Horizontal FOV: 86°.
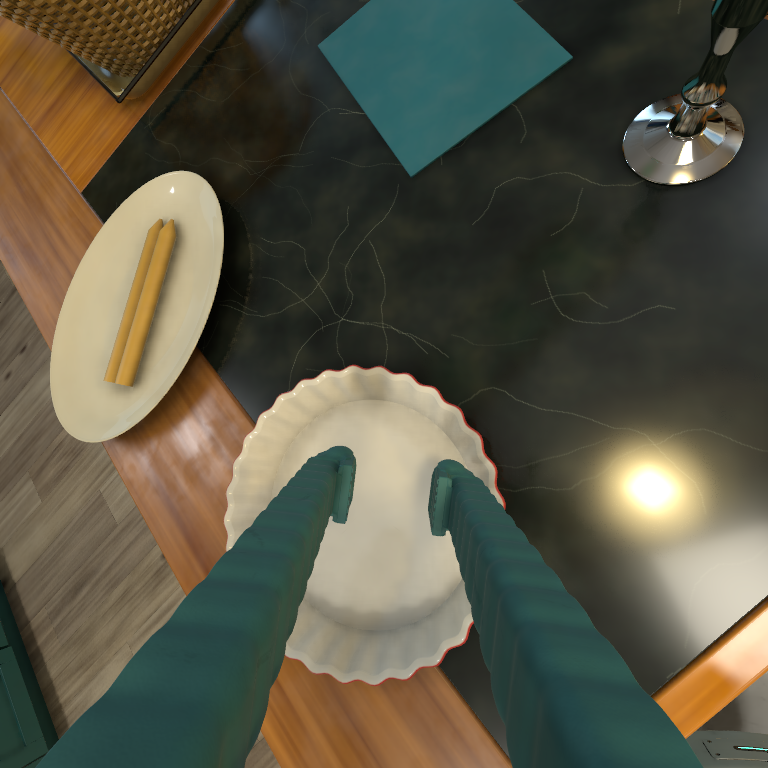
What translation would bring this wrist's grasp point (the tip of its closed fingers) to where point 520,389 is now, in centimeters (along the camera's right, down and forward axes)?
(11.5, -6.9, 7.2)

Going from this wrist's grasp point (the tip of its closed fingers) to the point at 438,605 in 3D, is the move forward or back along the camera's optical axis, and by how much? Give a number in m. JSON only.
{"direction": "forward", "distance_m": 0.054}

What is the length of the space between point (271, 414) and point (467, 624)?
0.243 metres

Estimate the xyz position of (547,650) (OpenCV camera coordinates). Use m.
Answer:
(0.037, 0.060, 0.092)

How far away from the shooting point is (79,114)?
2.211ft

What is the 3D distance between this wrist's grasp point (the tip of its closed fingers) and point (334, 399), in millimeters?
137

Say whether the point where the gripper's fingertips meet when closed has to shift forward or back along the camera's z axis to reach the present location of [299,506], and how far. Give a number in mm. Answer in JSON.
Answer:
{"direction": "back", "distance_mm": 121}

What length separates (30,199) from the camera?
2.215 ft

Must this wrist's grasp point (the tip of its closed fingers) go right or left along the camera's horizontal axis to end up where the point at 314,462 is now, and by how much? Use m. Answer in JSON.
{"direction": "left", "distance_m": 0.051}

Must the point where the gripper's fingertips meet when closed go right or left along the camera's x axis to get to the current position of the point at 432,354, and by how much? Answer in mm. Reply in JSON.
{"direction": "right", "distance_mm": 41}

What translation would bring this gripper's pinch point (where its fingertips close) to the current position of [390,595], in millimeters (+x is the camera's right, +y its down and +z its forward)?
(0, 112, 69)

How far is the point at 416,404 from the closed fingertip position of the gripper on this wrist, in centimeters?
10.0

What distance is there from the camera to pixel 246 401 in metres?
0.460

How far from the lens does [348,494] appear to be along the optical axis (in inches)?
10.30

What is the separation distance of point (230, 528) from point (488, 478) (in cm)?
24.3

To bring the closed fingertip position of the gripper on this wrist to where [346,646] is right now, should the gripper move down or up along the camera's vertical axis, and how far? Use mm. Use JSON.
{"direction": "down", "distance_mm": 149}

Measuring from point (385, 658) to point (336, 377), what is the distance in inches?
9.28

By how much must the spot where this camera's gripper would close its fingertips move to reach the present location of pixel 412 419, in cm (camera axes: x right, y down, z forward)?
(2.1, -4.1, 9.2)

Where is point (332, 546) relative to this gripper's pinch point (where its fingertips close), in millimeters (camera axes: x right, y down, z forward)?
(-54, 79, 95)

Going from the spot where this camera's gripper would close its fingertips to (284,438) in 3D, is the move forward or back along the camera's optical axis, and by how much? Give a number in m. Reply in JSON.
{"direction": "forward", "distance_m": 0.122}
